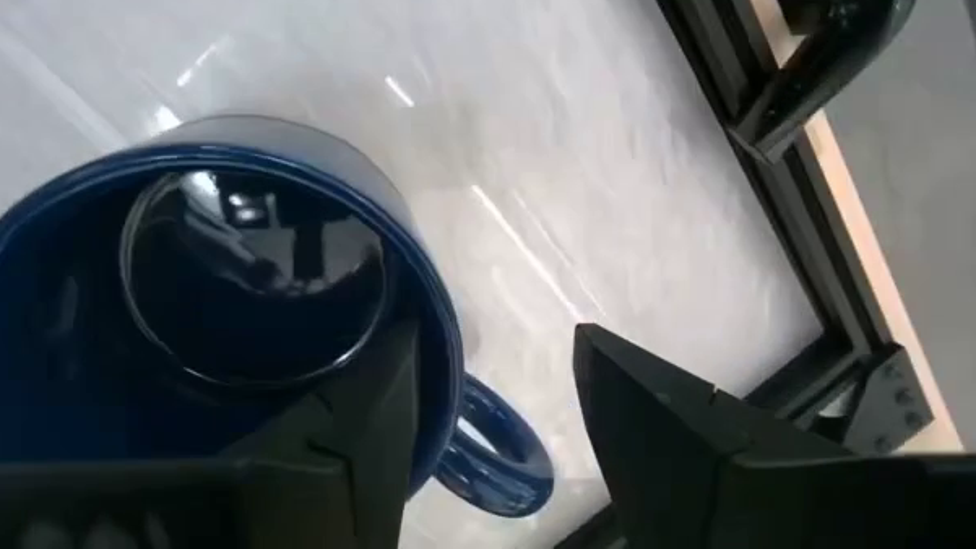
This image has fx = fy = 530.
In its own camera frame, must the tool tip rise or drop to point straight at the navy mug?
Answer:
down
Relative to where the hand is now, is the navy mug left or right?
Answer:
left
